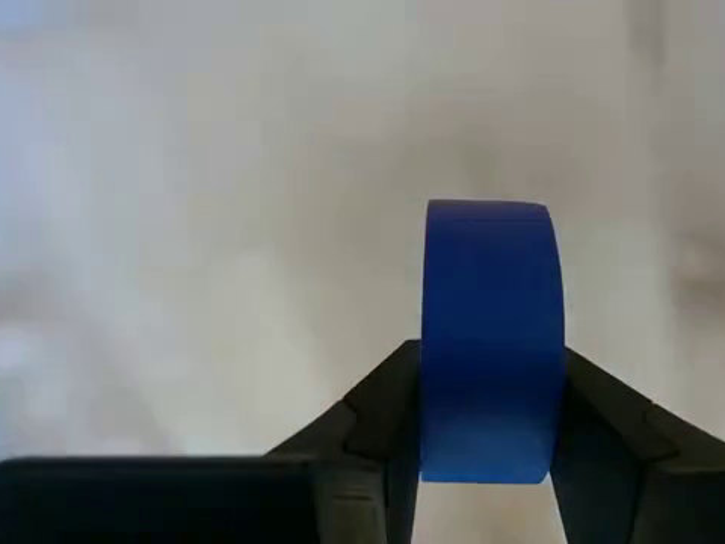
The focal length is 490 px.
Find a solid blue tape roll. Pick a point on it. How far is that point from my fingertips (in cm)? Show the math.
Where the fingertips would meet: at (478, 362), depth ≈ 11.0 cm
Solid blue tape roll: at (491, 369), depth ≈ 8.5 cm
Forward = object depth − fingertip depth = 8.5 − 11.0 = -2.5 cm
Right of the fingertips ≈ 0.0 cm
Down from the fingertips ≈ -0.3 cm
Total distance = √(forward² + right² + down²) = √((-2.5)² + 0.0² + (-0.3)²) = 2.5 cm
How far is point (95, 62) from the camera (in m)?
0.171
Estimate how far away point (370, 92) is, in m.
0.162
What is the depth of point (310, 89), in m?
0.164
